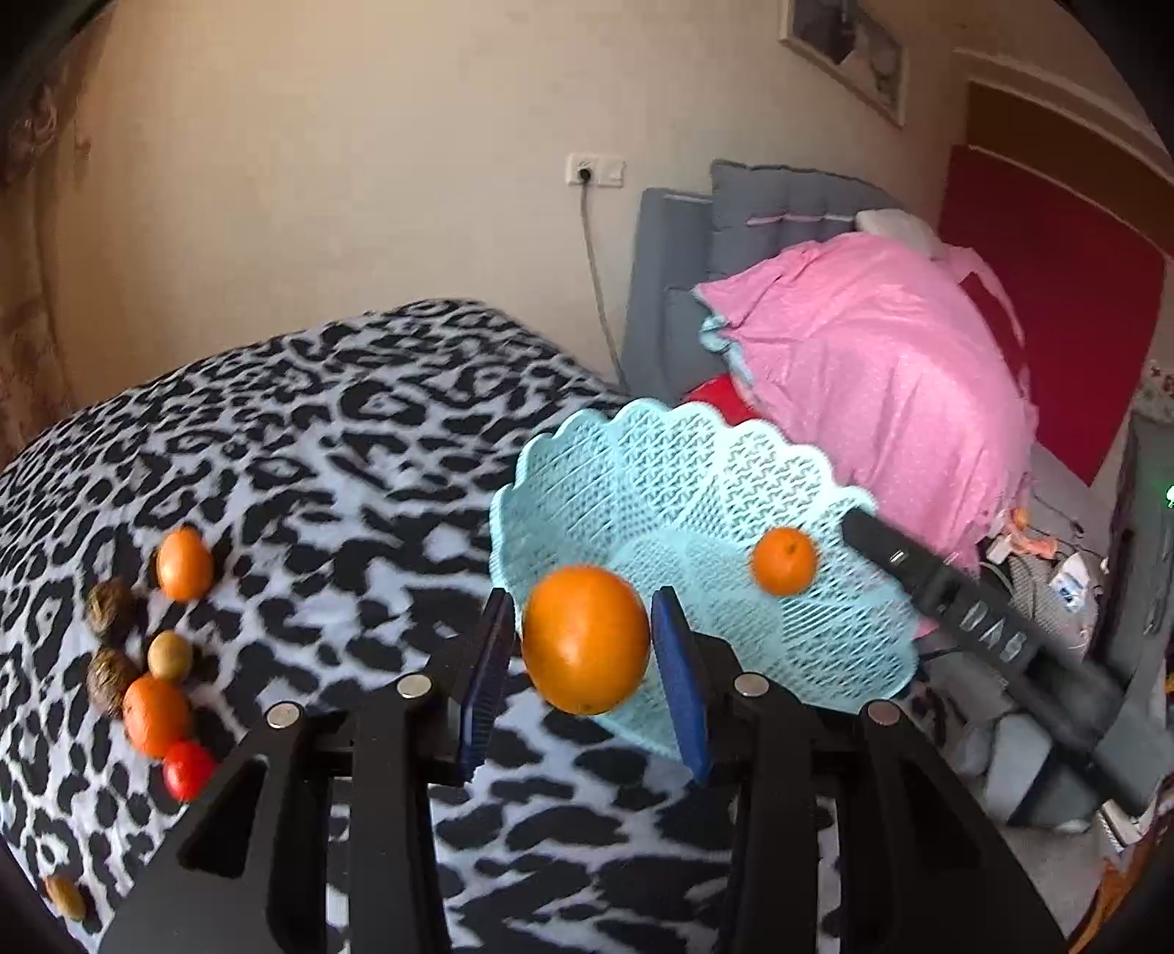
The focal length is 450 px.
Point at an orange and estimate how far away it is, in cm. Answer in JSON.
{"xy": [585, 624], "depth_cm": 10.4}
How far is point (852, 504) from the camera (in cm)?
23.3
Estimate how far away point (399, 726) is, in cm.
6.3
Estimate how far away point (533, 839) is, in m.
0.134
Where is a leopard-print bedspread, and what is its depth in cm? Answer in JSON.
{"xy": [336, 461], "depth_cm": 27.4}
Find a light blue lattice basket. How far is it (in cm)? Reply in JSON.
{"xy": [658, 494], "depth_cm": 27.7}
